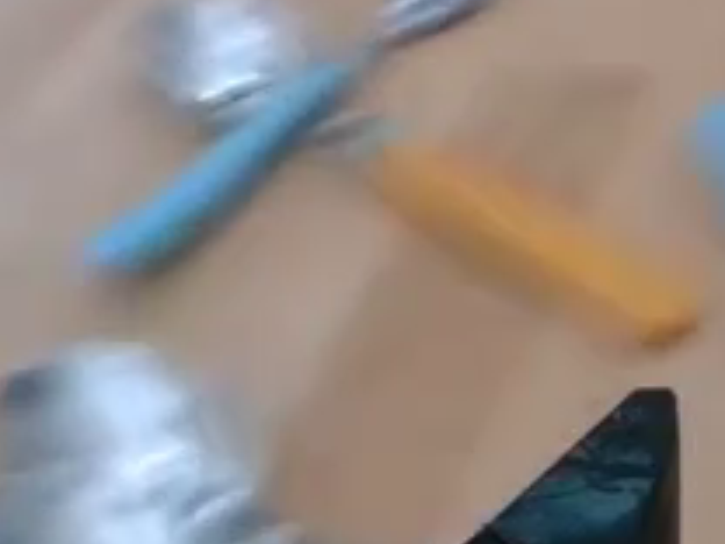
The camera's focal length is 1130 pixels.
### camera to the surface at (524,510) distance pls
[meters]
Estimated at 0.078 m.

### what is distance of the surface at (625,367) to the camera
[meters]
It's 0.255 m away.

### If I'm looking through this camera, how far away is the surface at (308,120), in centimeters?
Roughly 34.0 cm from the viewpoint.

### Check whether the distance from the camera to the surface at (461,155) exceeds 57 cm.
no

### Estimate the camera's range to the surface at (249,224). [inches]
Maybe 12.7 in.

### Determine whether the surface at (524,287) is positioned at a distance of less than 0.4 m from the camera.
yes

